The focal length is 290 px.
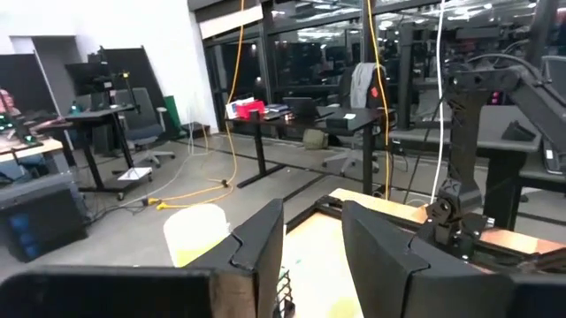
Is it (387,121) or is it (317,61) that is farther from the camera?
(317,61)

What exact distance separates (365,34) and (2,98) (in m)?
3.81

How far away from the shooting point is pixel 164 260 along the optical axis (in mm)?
2111

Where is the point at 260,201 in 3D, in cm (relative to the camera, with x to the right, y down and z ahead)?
(-24.6, 39.2, 280.3)

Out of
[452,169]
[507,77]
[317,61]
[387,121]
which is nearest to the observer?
[507,77]

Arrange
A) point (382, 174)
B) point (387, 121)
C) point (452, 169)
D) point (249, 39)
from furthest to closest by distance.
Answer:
point (249, 39), point (382, 174), point (387, 121), point (452, 169)

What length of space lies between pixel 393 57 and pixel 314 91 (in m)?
1.11

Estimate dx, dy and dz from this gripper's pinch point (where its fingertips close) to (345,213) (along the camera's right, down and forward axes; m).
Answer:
(0.011, -0.001, -0.010)

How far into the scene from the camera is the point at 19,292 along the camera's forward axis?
1.41 inches

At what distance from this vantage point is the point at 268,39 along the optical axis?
13.841 ft

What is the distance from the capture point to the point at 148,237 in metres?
2.43

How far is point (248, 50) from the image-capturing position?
14.769 ft

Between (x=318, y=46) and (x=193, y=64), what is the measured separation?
2.46 m

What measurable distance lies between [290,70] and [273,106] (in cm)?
141.7

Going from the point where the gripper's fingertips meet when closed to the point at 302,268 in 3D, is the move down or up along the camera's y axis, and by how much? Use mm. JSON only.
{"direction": "down", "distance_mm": 232}

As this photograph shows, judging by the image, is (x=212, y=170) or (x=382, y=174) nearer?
(x=382, y=174)

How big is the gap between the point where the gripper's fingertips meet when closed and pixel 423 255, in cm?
5.0

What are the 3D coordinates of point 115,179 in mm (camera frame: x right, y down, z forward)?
(-2062, 218, 3442)

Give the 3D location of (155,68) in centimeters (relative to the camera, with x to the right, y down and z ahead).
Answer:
(-228.7, -163.8, 498.8)

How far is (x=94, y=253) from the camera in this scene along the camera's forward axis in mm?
2288

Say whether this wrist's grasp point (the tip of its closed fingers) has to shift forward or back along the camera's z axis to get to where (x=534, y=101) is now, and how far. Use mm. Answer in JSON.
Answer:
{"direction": "forward", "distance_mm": 336}

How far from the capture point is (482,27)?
1026mm

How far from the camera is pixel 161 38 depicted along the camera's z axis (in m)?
4.86

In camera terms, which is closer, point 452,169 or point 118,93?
point 452,169

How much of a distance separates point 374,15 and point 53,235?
3869 millimetres

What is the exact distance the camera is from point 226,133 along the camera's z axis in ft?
17.91

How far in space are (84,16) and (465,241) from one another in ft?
19.48
